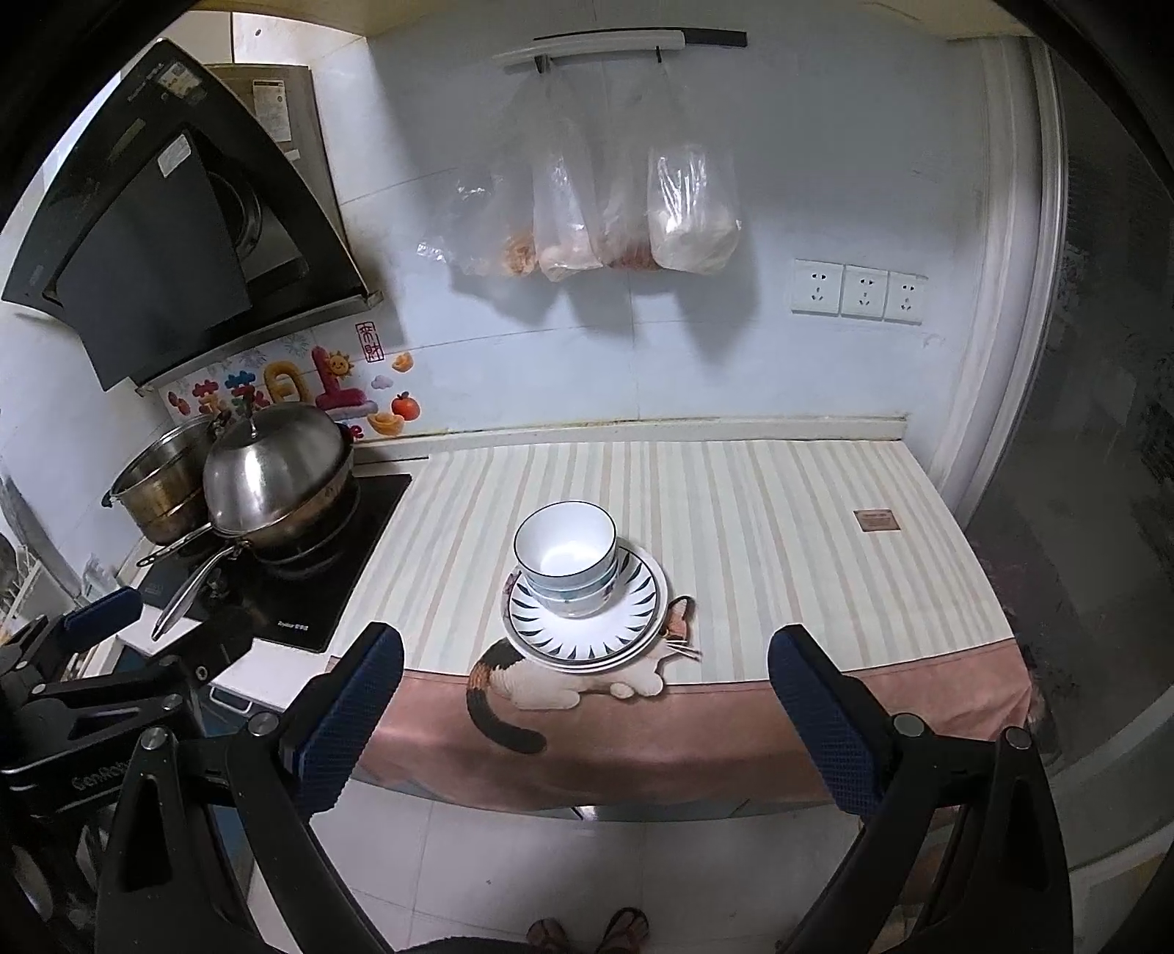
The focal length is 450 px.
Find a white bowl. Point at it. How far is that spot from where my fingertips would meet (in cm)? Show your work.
Where the fingertips would meet: pixel (586, 629), depth ≈ 12.9 cm
White bowl: pixel (564, 544), depth ≈ 52.9 cm
Ahead = object depth - fingertip depth = 52.9 - 12.9 = 40.0 cm
Right of the fingertips ≈ -2.2 cm
Down from the fingertips ≈ 1.1 cm
Straight-line distance = √(ahead² + right² + down²) = √(40.0² + (-2.2)² + 1.1²) = 40.1 cm
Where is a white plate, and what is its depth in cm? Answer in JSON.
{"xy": [596, 643], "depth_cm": 48.9}
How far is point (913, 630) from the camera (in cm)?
44.8
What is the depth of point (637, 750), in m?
0.41
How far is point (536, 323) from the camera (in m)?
0.68
